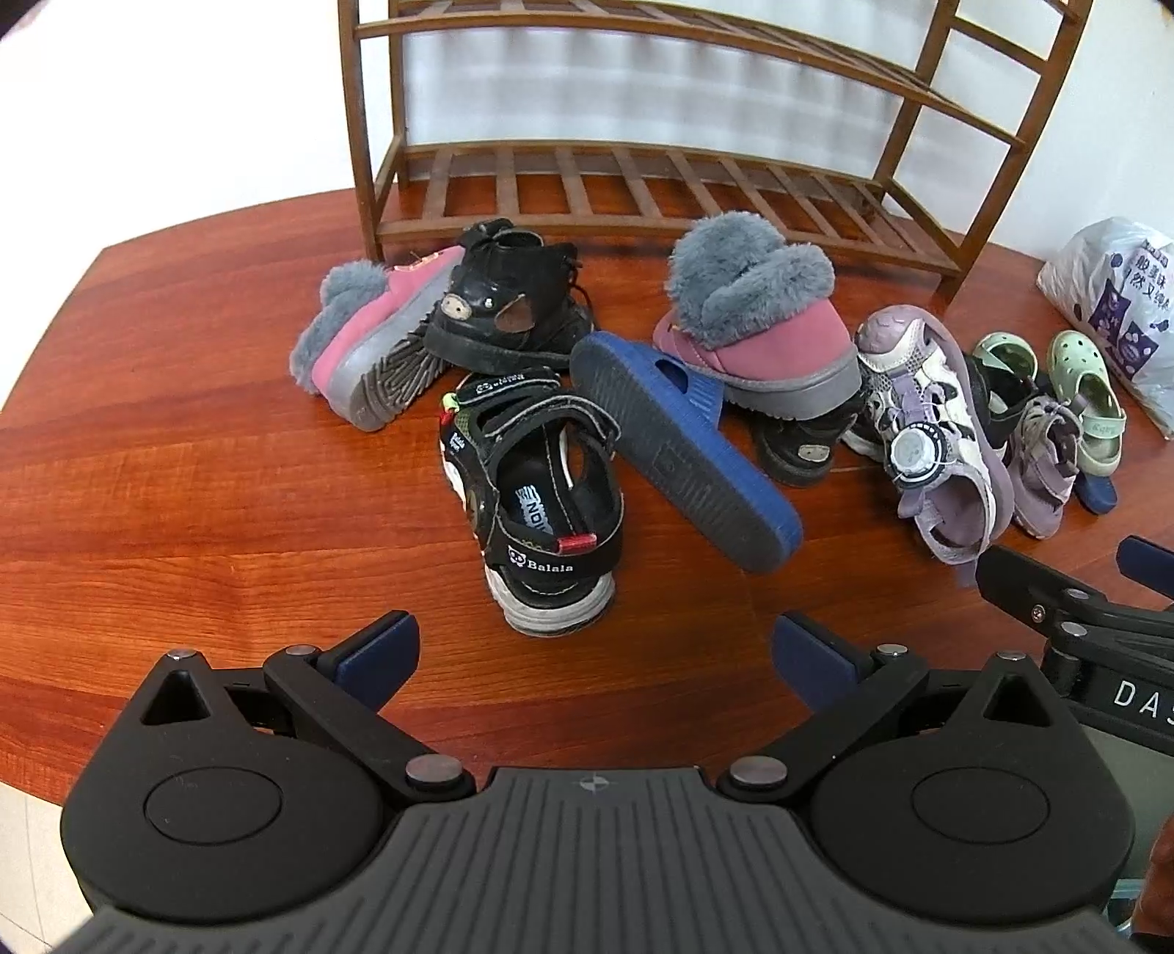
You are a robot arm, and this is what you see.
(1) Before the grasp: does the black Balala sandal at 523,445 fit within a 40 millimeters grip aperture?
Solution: No.
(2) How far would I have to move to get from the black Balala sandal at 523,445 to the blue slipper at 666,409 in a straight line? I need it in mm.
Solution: 84 millimeters.
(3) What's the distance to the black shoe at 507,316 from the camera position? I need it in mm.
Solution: 319 millimeters.
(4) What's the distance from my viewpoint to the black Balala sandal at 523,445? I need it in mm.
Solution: 314 millimeters.
